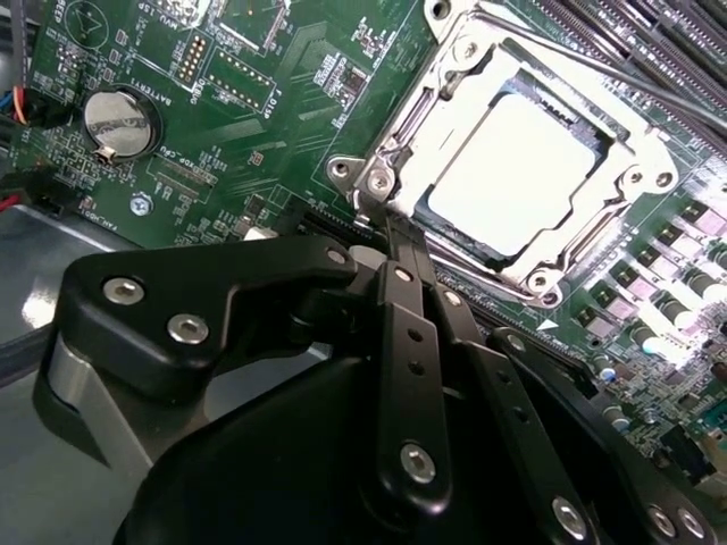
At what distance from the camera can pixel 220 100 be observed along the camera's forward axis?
140 mm

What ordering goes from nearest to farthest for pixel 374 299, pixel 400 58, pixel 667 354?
1. pixel 374 299
2. pixel 400 58
3. pixel 667 354

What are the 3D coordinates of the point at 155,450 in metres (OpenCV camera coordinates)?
(-0.030, 0.026, 0.065)

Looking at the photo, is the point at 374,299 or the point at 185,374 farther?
the point at 374,299

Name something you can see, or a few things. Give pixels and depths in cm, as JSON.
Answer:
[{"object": "cpu cover", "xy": [636, 183], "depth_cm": 14.6}]

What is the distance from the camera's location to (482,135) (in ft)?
0.45

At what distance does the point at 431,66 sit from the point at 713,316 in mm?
151

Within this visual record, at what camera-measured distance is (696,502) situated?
0.19 meters

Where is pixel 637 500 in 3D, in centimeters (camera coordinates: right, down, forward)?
(4.9, 4.1, 7.8)

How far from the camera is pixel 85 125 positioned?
13.9 cm

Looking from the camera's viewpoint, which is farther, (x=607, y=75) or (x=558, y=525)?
(x=607, y=75)

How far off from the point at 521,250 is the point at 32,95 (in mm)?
162

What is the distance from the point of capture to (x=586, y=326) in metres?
0.17

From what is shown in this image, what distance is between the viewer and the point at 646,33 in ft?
0.42

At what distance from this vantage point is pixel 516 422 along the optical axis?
3.27 inches

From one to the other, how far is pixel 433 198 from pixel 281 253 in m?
0.06

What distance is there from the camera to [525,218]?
0.495 feet

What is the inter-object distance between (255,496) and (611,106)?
146 mm
